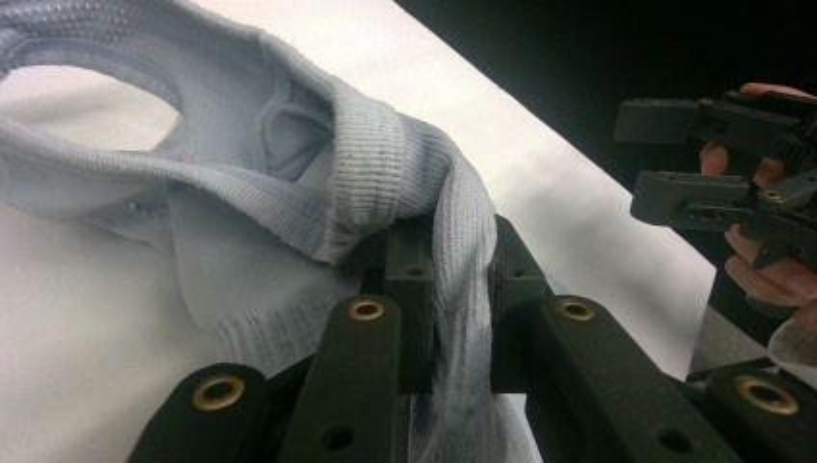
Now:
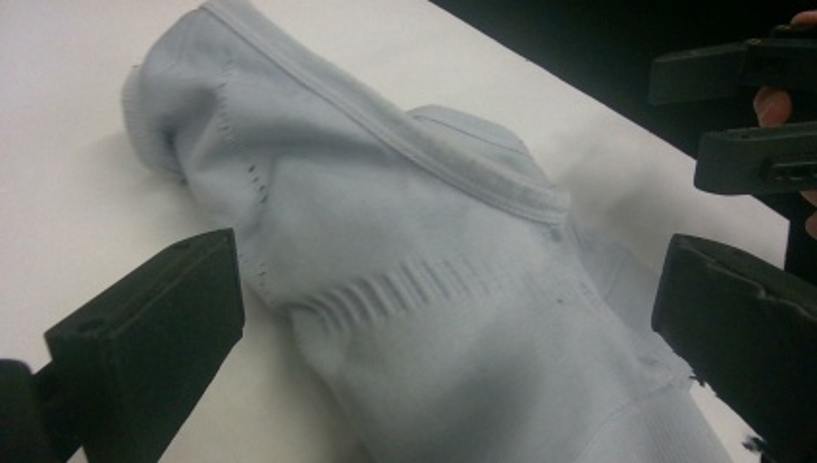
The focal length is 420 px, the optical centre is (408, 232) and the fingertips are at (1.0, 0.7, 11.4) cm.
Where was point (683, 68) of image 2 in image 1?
[645, 113]
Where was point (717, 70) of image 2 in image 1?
[674, 119]
